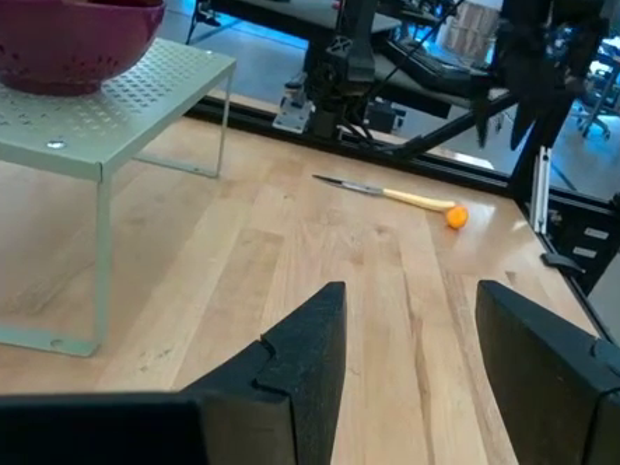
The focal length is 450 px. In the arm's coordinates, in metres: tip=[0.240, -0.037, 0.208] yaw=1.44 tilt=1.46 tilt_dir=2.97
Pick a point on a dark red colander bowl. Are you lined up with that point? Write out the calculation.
Dark red colander bowl: pixel (53, 44)
Spot straight below the gripper: below the picture
Gap right in the picture: about -0.199 m
Gap up in the picture: about 0.195 m
Picture right, in the arm's axes = (cos(yaw), sin(yaw)) = (cos(1.44), sin(1.44)) = (0.130, 0.991)
Picture up, in the arm's axes = (-sin(yaw), cos(yaw)) = (-0.991, 0.130)
Move = gap right * picture right + gap up * picture up = -0.199 * (0.130, 0.991) + 0.195 * (-0.991, 0.130) = (-0.219, -0.172) m
New position = tip + move = (0.240, -0.037) + (-0.219, -0.172) = (0.021, -0.209) m
Distance to move = sqrt((-0.219)^2 + (-0.172)^2) = 0.278 m
Lined up (within 0.02 m)? 0.278 >= 0.02, so no
